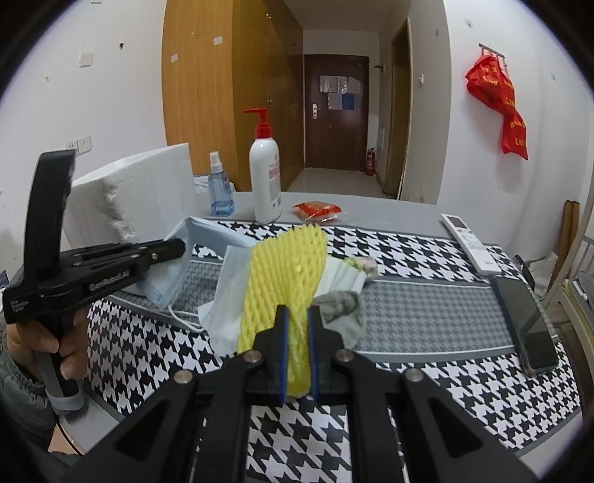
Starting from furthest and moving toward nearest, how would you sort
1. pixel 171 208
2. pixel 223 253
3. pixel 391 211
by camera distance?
pixel 391 211
pixel 171 208
pixel 223 253

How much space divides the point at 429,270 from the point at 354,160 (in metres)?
3.692

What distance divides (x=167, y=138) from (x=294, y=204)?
58.72 inches

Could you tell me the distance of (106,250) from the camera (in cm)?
15.6

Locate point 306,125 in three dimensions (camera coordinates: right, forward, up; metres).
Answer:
(0.143, 3.347, 2.106)

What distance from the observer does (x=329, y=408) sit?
146 mm

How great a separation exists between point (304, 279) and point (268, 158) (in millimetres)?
273

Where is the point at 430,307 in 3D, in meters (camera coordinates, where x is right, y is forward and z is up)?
(0.153, 0.225, -0.062)

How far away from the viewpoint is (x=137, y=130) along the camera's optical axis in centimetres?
104.2

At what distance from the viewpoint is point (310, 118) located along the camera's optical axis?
3.271 m

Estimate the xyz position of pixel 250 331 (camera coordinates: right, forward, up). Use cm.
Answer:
(-2.7, 12.4, -4.5)

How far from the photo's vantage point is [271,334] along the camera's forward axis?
0.090 metres

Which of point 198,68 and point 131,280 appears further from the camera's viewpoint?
point 198,68

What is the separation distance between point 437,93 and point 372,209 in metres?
1.254

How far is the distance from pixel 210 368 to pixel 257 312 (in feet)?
0.320

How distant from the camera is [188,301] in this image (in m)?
0.243

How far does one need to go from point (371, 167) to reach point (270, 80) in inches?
87.20

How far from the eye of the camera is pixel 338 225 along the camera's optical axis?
0.387 m

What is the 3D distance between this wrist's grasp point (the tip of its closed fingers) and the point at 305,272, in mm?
26

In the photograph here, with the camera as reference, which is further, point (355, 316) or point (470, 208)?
point (470, 208)

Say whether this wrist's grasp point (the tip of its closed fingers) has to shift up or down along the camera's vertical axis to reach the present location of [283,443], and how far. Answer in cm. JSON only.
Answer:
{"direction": "down", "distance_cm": 10.1}

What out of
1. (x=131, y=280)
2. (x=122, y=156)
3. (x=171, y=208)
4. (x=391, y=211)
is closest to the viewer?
(x=131, y=280)

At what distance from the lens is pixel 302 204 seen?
419 millimetres

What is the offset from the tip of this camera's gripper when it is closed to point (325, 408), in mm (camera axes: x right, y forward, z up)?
(20, 16, -84)

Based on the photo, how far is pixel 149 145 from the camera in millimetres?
1180

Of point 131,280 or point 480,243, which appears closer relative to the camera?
point 131,280

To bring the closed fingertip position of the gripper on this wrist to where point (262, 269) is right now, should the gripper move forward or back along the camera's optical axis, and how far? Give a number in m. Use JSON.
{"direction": "forward", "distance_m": 0.023}
